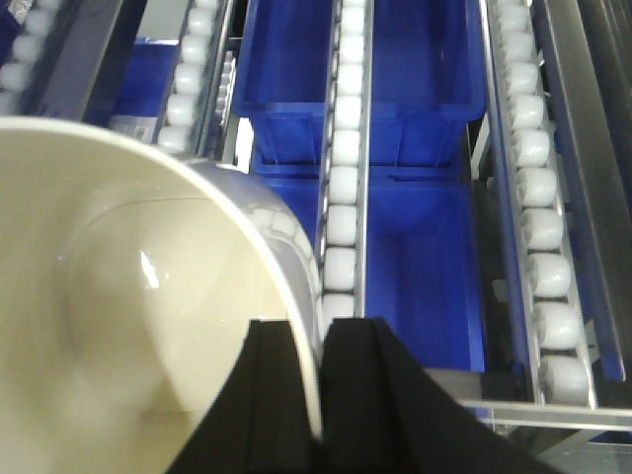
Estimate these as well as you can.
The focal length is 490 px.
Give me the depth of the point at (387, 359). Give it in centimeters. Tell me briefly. The z-distance from the camera to the point at (387, 359) is 10 centimeters.
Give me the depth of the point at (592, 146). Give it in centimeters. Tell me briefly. The z-distance from the camera to the point at (592, 146) is 43 centimeters.
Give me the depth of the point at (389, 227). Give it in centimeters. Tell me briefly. The z-distance from the camera to the point at (389, 227) is 91 centimeters.
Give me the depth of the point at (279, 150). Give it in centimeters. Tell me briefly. The z-distance from the camera to the point at (279, 150) is 82 centimeters.
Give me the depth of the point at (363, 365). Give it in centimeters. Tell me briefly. The z-distance from the camera to the point at (363, 365) is 10 centimeters.
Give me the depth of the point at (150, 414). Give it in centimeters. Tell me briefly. The z-distance from the camera to the point at (150, 414) is 18 centimeters.
